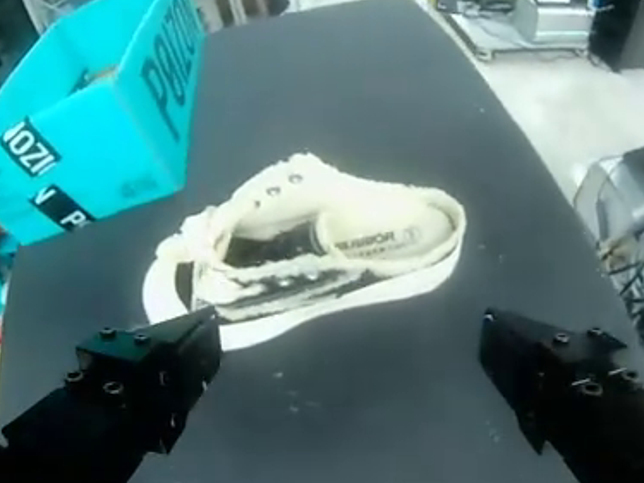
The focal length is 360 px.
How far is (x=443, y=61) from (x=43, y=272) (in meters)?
0.60

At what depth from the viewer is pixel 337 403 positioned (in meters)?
0.25

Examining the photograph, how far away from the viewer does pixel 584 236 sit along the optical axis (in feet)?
0.90

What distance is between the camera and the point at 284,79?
45.6 cm

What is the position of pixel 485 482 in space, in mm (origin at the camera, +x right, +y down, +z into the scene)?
(109, 177, 198)

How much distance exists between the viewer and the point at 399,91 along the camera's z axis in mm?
409

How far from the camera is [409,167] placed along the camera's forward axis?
34.7 cm

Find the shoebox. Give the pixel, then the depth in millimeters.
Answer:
(109,116), 272 millimeters

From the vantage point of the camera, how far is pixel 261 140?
0.40 metres

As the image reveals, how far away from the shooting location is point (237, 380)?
0.884 feet

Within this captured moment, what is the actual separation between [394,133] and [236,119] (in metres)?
0.20

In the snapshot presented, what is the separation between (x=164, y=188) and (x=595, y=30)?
2229 mm

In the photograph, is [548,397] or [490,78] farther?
[490,78]

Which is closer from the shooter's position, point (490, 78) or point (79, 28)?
point (79, 28)

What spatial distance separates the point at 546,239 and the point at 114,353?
325 mm

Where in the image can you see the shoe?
(306, 255)

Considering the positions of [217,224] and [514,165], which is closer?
[217,224]

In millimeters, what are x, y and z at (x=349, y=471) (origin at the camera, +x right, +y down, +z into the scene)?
(16, 166, 222)

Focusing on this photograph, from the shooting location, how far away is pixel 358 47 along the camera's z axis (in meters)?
0.47
